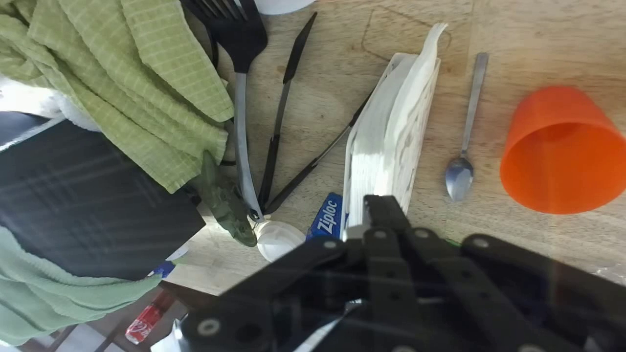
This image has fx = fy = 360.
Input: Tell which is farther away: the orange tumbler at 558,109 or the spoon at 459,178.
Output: spoon
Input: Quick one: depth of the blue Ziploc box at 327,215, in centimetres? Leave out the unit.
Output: 42.6
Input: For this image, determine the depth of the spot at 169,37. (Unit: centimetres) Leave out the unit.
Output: 37.1
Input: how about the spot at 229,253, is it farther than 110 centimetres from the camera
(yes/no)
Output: no
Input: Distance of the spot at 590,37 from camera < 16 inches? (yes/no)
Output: yes
